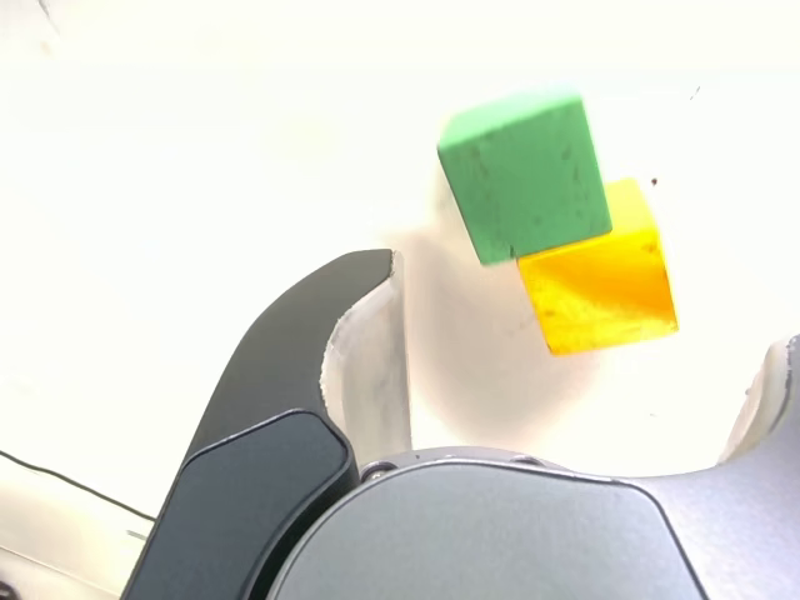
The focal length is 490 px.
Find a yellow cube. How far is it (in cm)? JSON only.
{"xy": [601, 278], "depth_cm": 14.8}
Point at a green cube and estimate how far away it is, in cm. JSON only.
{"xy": [530, 169], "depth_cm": 13.5}
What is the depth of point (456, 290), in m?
0.208
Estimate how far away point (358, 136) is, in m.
0.181
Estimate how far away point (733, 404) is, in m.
0.210
